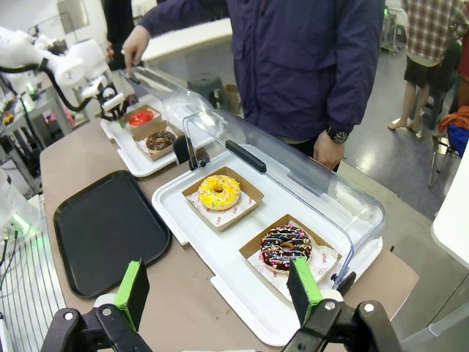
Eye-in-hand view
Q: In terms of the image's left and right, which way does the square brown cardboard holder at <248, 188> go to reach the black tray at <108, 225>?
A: left
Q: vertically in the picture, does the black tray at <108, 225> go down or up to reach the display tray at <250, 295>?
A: down
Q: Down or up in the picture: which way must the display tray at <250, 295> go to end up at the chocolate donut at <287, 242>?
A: up
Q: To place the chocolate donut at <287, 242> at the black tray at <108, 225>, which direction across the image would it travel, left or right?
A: left
